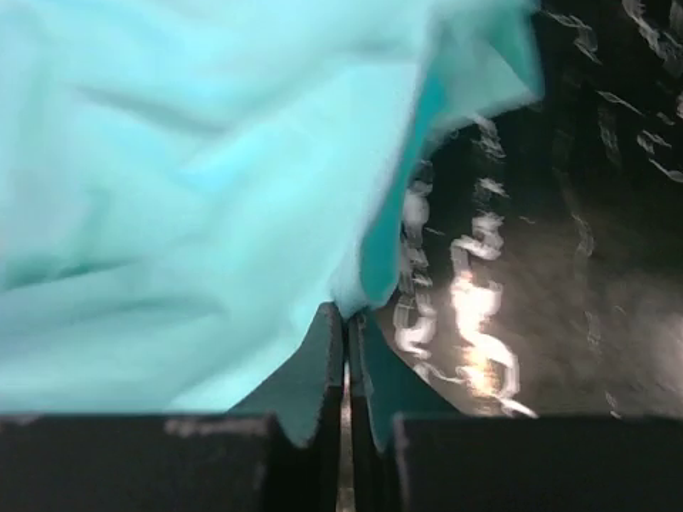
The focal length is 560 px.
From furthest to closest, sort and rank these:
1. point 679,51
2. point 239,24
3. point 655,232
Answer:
point 239,24, point 655,232, point 679,51

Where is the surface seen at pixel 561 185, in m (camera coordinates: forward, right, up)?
(0.255, 0.102, 0.033)

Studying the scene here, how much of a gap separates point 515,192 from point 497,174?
0.013 meters

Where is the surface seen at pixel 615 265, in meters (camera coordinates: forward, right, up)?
(0.251, 0.125, -0.004)

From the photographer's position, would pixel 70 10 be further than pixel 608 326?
Yes

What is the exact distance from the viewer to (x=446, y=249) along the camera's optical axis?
29.3 cm

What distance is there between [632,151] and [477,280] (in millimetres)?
96

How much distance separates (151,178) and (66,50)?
95 mm

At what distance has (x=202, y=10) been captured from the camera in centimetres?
29.2

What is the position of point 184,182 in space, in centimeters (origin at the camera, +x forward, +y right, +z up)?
(30.6, -8.6, 4.0)

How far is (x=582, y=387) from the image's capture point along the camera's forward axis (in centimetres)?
27.4

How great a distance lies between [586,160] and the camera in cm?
24.6

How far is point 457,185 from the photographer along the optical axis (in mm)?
281

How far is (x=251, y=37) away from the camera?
0.937 ft

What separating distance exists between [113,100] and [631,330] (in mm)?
299

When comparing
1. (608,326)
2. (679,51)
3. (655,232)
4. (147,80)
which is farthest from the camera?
(147,80)

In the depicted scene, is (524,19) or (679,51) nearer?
(679,51)

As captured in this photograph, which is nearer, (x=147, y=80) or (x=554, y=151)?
(x=554, y=151)

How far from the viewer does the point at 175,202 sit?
31.1 centimetres

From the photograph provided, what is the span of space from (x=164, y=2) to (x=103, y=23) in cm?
4.2

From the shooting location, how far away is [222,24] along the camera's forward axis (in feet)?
0.950

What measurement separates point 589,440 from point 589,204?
0.790ft

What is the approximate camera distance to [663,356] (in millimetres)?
251
